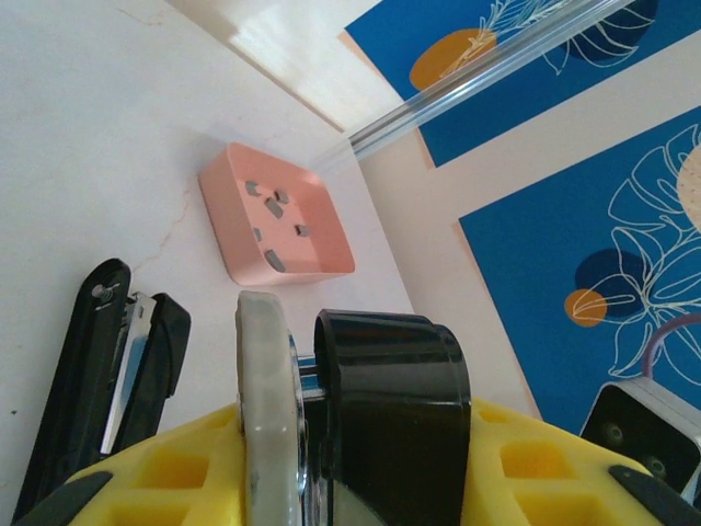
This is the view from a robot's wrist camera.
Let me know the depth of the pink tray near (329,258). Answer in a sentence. Relative to the camera, the pink tray near (329,258) sits at a depth of 51.7 centimeters.
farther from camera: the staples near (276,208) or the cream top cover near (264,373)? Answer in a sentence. When the staples near (276,208) and the cream top cover near (264,373) are compared by camera distance, the farther is the staples.
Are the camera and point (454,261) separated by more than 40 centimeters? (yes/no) yes
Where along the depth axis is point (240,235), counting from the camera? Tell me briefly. Along the camera's viewing axis, point (240,235) is 36.2 centimeters out.
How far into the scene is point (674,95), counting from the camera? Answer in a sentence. Relative to the camera, point (674,95) sits at a depth of 67.8 centimeters.
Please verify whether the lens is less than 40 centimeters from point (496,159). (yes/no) no
